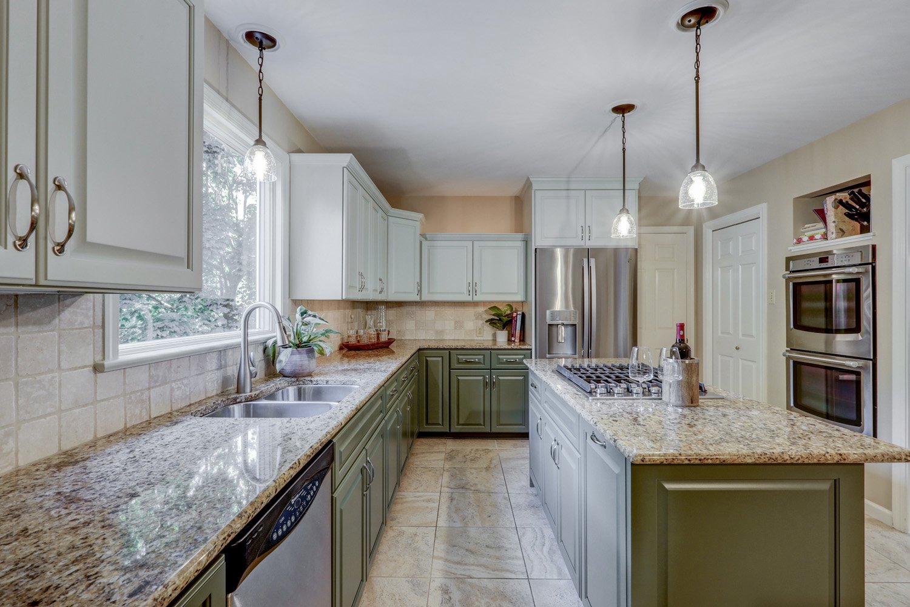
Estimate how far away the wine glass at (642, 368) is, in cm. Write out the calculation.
Opposite edges: (641, 346), (641, 396)
Actual span: about 22.5 cm
Span in the image = 396 - 346 = 50 px
Focal length: about 420 px
Distance from the camera = focal length * actual span / span in the image = 420 * 22.5 / 50 = 189.0 cm
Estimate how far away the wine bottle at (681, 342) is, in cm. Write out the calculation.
Opposite edges: (677, 322), (686, 359)
Actual span: about 14.8 cm
Span in the image = sqrt((686 - 677)^2 + (359 - 322)^2) = 38 px
Distance from the camera = focal length * actual span / span in the image = 420 * 14.8 / 38 = 163.6 cm
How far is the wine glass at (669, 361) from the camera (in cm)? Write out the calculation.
Opposite edges: (670, 347), (670, 380)
Actual span: about 13.3 cm
Span in the image = 380 - 347 = 33 px
Distance from the camera = focal length * actual span / span in the image = 420 * 13.3 / 33 = 169.3 cm
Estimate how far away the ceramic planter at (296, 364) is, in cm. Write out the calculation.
Opposite edges: (277, 362), (316, 362)
Actual span: about 20.4 cm
Span in the image = 316 - 277 = 39 px
Distance from the camera = focal length * actual span / span in the image = 420 * 20.4 / 39 = 219.7 cm
